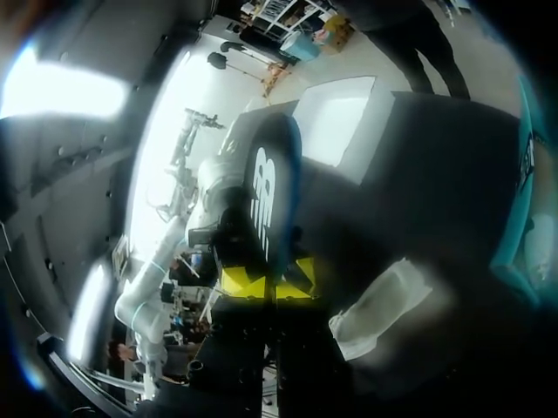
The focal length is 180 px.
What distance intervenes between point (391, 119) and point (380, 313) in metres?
0.455

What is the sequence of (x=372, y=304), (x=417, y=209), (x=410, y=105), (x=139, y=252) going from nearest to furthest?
(x=372, y=304)
(x=417, y=209)
(x=410, y=105)
(x=139, y=252)

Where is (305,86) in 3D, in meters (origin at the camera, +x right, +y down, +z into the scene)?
(0.564, -2.170, 2.644)

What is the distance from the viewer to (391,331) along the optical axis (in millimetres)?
251

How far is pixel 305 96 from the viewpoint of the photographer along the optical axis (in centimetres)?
61.1

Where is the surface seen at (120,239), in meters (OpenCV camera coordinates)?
(-3.952, 0.727, 3.523)

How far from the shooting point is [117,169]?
3369 mm

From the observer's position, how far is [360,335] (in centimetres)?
21.7

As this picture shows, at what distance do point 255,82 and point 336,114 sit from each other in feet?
14.727

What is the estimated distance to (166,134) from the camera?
3.577 m

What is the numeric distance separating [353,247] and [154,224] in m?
5.208

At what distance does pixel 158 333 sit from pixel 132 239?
17.360ft

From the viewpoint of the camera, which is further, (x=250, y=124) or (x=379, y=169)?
(x=250, y=124)

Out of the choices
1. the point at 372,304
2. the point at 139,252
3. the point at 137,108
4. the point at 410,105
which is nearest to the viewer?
the point at 372,304

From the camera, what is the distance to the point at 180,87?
3.212m

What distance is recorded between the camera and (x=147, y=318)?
412mm

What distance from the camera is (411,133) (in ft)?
1.030

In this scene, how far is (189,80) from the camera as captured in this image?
10.534 feet

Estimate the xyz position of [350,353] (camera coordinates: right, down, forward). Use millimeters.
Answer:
(152, 282, 259)

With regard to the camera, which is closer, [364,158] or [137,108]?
[364,158]

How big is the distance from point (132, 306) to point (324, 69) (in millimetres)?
3432

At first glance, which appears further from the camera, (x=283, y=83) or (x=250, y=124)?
(x=283, y=83)

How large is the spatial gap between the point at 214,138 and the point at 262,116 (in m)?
3.203
